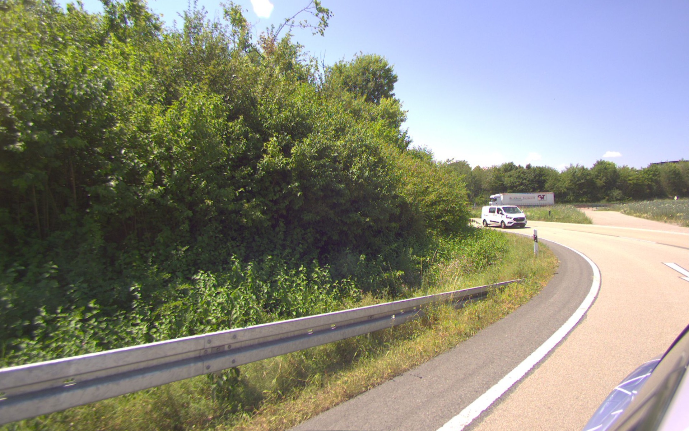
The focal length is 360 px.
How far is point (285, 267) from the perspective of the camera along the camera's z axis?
23.5ft

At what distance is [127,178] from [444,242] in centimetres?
915

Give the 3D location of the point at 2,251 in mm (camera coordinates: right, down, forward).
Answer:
(-4837, 496, 4985)

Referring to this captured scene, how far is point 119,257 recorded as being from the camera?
18.2 feet

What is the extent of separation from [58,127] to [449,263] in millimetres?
9091

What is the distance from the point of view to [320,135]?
25.1 ft

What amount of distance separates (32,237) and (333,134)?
666cm

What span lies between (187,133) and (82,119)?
1.56 m

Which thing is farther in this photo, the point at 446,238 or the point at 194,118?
the point at 446,238

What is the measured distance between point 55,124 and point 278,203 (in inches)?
158

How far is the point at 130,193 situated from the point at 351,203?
4.67 metres

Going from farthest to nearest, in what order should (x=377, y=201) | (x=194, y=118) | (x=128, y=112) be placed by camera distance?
1. (x=377, y=201)
2. (x=128, y=112)
3. (x=194, y=118)

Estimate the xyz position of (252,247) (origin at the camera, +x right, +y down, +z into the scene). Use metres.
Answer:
(-1.88, 0.63, 7.28)

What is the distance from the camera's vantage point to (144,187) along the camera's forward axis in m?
5.82

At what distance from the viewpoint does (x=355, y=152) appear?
8.81 metres

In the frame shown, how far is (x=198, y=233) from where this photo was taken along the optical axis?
23.1 feet

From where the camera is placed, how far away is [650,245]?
15.1 metres

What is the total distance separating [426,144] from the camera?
68.4 feet

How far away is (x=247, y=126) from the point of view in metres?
7.26

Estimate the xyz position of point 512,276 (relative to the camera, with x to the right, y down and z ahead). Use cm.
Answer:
(414, 143, 882)

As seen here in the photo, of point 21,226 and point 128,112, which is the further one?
point 128,112

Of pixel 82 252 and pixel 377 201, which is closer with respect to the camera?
pixel 82 252

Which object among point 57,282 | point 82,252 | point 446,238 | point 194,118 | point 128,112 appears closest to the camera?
point 57,282
